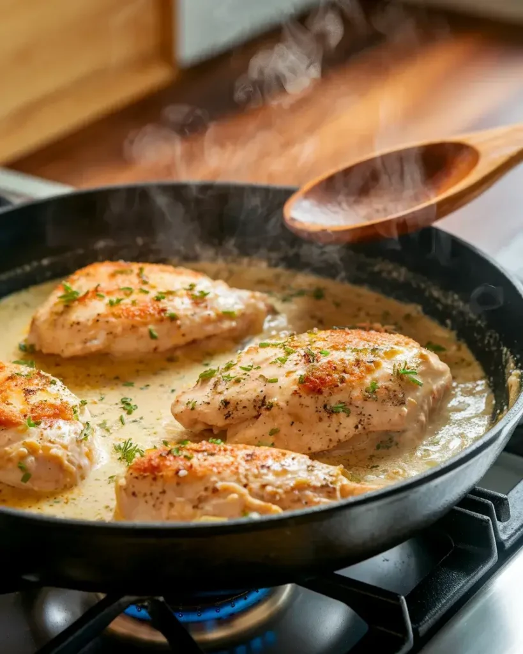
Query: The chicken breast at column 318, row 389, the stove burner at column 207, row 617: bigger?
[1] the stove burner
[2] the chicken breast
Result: 2
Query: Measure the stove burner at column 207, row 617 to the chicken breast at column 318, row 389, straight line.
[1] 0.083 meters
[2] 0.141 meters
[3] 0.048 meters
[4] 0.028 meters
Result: 2
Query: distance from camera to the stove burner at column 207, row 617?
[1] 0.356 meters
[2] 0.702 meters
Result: 2
